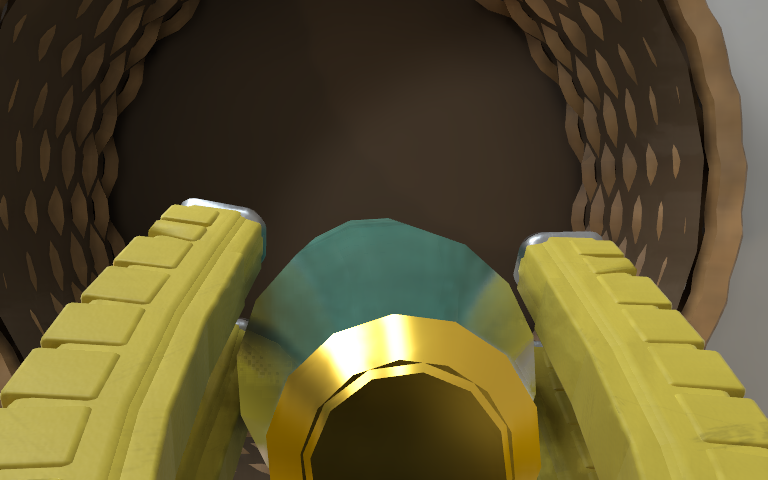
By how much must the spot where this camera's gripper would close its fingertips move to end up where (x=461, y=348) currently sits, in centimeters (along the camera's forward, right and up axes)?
(-6.2, 1.0, 0.2)

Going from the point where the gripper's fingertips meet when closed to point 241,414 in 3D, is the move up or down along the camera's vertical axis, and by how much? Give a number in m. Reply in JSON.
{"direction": "down", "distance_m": 0.018}

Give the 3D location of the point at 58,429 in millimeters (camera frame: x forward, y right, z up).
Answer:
(76, -39, -23)

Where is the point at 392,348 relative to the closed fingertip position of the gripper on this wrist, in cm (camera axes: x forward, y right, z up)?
(-6.4, 0.1, 0.3)

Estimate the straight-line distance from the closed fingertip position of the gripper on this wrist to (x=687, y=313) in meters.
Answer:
0.12

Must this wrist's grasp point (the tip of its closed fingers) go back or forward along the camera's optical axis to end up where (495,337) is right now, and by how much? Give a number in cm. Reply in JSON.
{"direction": "back", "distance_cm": 3.4}

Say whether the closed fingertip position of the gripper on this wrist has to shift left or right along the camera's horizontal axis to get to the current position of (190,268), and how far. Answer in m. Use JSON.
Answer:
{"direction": "left", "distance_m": 0.035}

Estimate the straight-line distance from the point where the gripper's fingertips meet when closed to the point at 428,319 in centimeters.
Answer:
6.1

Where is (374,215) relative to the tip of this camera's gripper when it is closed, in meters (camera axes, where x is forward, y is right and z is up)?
(0.126, -0.005, 0.027)

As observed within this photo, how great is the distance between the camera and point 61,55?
0.732 feet

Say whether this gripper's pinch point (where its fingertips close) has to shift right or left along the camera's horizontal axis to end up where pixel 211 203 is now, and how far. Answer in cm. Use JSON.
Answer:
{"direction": "left", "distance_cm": 3.8}

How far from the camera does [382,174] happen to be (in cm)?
27.2

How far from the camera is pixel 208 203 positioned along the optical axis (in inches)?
5.34

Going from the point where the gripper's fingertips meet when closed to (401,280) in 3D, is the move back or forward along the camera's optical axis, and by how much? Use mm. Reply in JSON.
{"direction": "back", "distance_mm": 36}

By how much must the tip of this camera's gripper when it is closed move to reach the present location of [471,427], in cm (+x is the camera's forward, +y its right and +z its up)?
(-6.5, 1.1, -0.7)

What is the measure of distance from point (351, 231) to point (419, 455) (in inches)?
2.06

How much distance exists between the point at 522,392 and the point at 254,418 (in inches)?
2.19

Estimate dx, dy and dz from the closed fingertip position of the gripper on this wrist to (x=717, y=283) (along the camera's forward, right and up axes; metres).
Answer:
(0.057, 0.107, 0.003)

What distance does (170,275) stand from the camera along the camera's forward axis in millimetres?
110

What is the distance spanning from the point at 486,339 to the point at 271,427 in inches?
1.63
